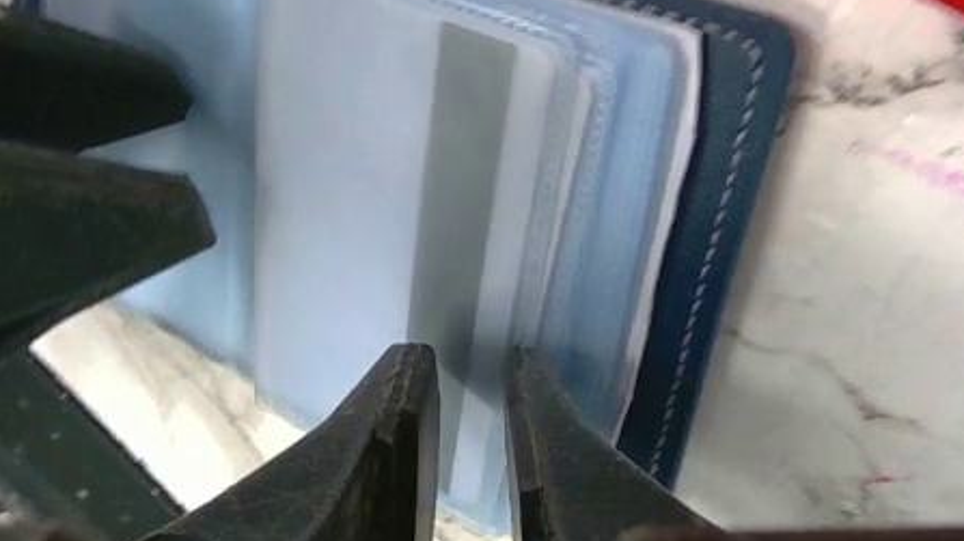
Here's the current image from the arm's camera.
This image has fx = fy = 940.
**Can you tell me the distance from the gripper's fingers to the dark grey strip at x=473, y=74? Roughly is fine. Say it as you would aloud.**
two inches

